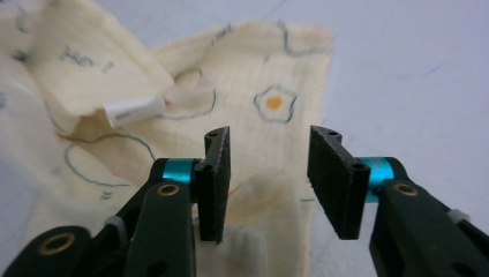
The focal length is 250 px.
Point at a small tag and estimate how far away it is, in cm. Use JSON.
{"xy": [126, 112], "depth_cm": 16.1}
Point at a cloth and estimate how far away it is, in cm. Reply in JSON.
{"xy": [237, 77], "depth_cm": 19.4}
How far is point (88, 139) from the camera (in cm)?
16.3
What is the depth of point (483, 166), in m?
0.152
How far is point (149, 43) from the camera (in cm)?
21.9
